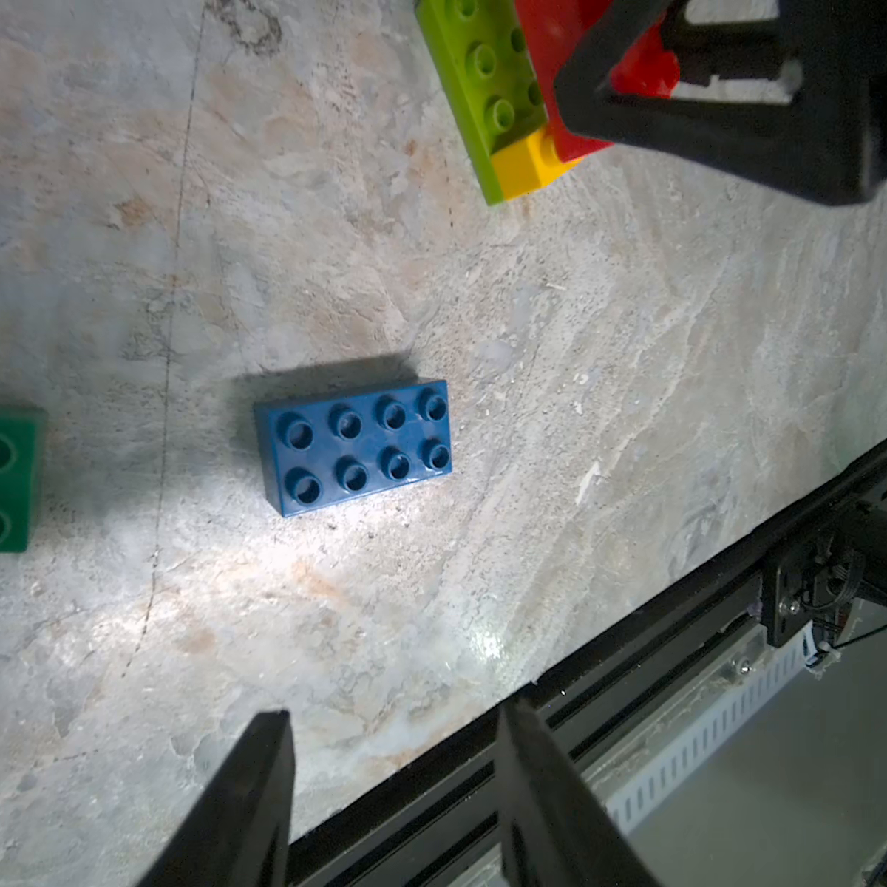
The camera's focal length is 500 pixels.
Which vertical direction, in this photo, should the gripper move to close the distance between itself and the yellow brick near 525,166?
up
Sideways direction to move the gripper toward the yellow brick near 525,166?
right
